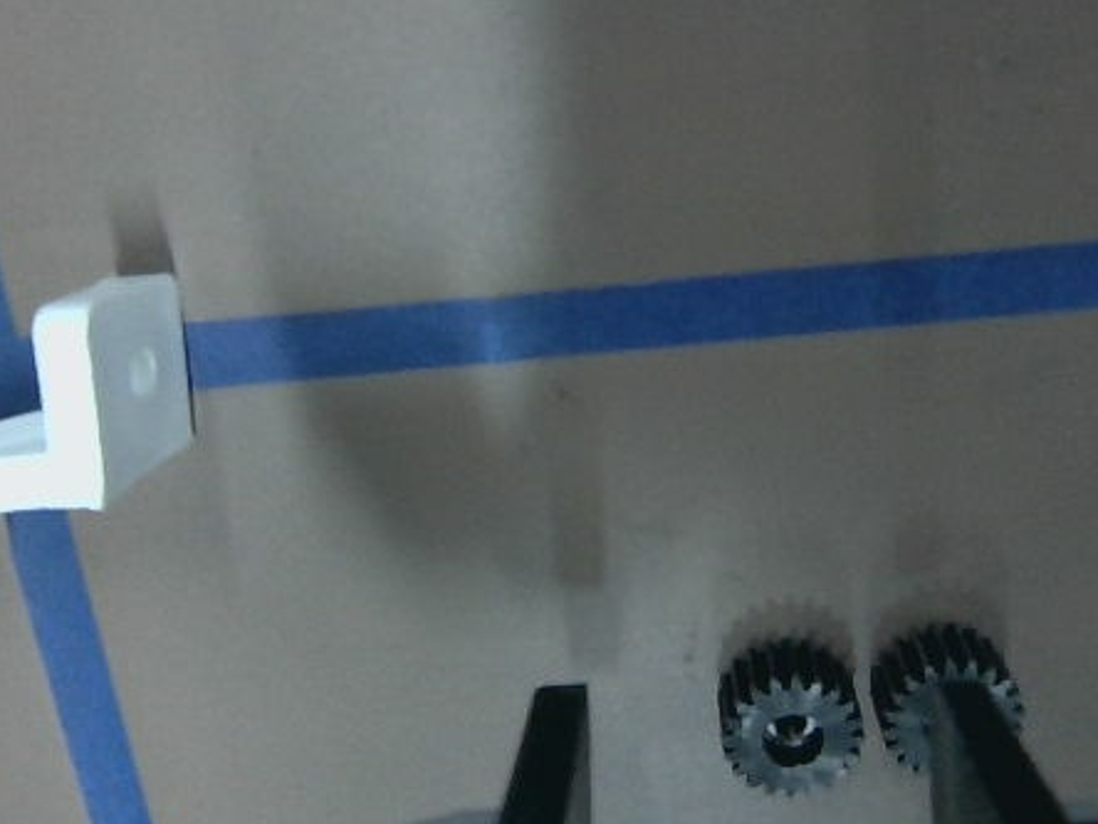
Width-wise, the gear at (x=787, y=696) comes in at 22 mm.
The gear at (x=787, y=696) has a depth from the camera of 175 mm.
